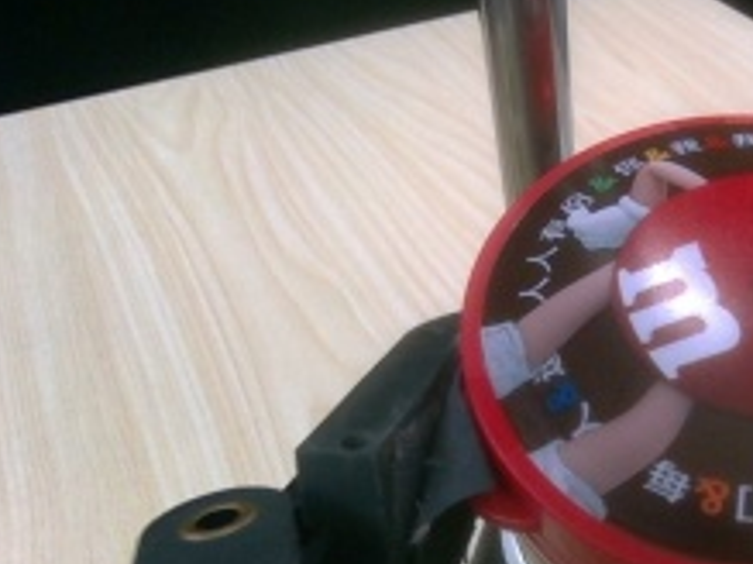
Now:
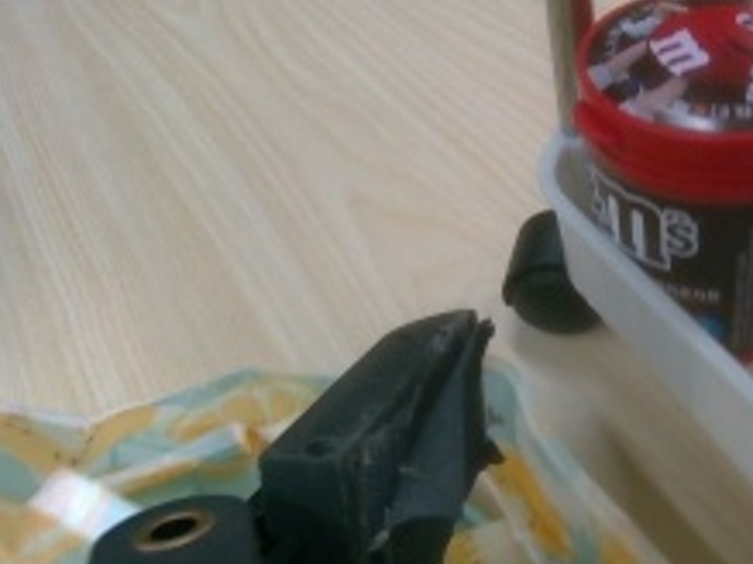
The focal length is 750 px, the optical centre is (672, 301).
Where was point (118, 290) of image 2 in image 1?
[27, 522]
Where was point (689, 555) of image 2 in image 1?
out of view
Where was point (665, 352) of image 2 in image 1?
out of view
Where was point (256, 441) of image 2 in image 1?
out of view
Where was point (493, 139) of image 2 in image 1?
hidden
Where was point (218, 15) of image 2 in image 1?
[210, 154]
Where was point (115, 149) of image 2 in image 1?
[66, 322]
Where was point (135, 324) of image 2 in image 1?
out of view
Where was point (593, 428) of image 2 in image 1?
out of view
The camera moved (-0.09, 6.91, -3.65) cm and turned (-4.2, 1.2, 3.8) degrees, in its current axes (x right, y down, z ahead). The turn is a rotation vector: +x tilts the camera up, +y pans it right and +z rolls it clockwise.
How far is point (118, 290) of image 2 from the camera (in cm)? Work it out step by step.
Match in image 1: (27, 522)
Lens distortion: too large to triangulate
Depth ≈ 26.9 cm
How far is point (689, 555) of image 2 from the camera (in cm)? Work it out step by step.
Match in image 1: out of view, so can't triangulate
Depth ≈ 20.5 cm
